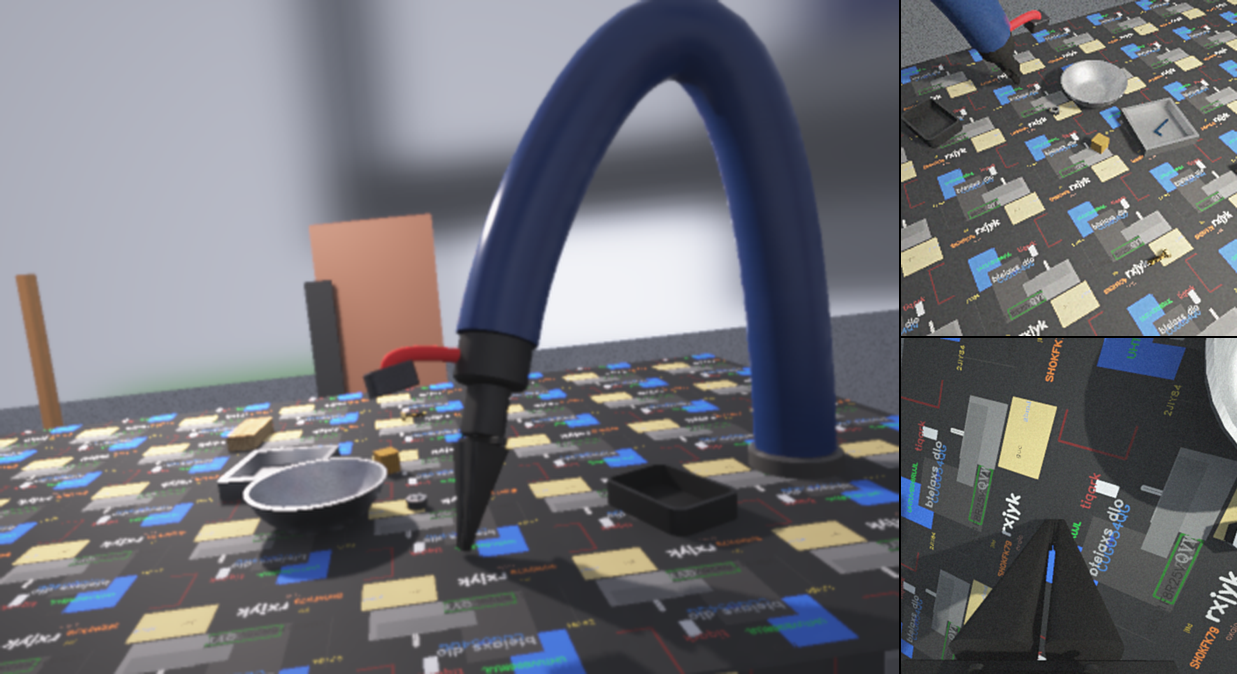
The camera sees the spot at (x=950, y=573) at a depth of 183 mm.
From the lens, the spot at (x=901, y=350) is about 932 mm away.
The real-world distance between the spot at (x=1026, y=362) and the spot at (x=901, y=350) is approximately 1357 mm.
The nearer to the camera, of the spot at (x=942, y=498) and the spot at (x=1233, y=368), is the spot at (x=1233, y=368).
